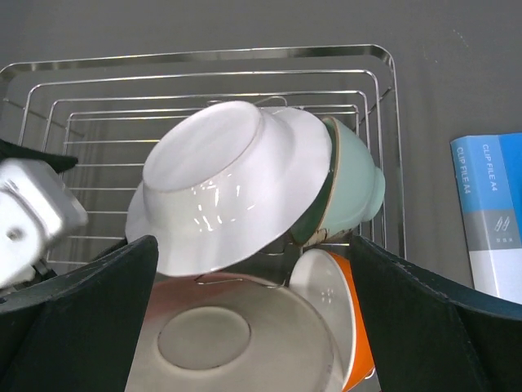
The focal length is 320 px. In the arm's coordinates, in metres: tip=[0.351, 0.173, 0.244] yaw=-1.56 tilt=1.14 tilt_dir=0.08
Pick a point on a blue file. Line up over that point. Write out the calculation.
Blue file: at (488, 212)
Going straight down, the gripper lands at: (282, 266)
Offset right in the image ≈ 0.220 m
Offset up in the image ≈ 0.055 m
Image right, in the arm's axes = (cos(yaw), sin(yaw)) = (cos(-1.56), sin(-1.56)) = (0.011, -1.000)
Image up, in the arm's axes = (-sin(yaw), cos(yaw)) = (1.000, 0.011)
Move = offset right · image right + offset up · image up = 0.220 · (0.011, -1.000) + 0.055 · (1.000, 0.011) = (0.057, -0.219) m
Goal = tip + move = (0.351, 0.173) + (0.057, -0.219) = (0.408, -0.046) m
Distance to move = √(0.057² + (-0.219)²) = 0.226 m
Already lined up (within 0.02 m)? 0.226 ≥ 0.02, so no
